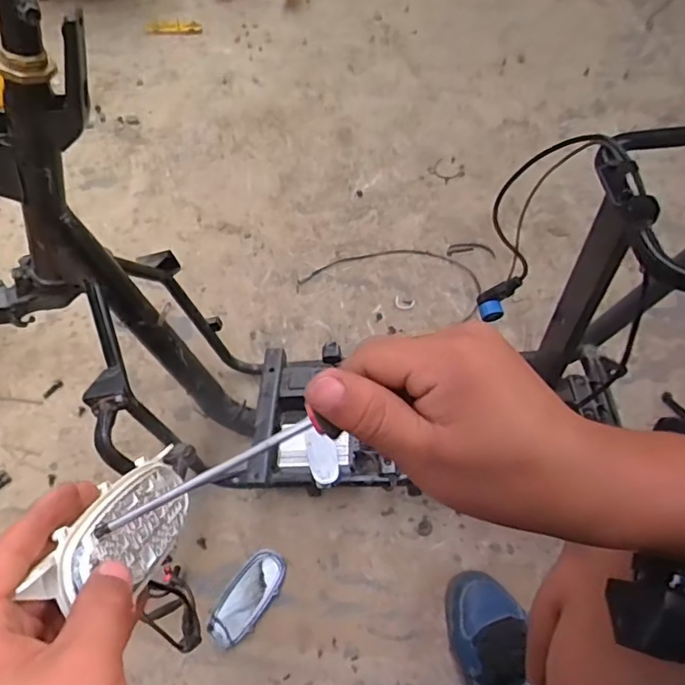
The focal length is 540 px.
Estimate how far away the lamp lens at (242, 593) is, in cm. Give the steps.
Opposite edges: (280, 554), (215, 642)
Physical span ≈ 15.0 cm
Span in pixels = √((280 − 215)² + (642 − 554)²) = 109 px
Distance from the camera = focal length × physical span / span in pixels = 540 × 15.0 / 109 = 74.3 cm
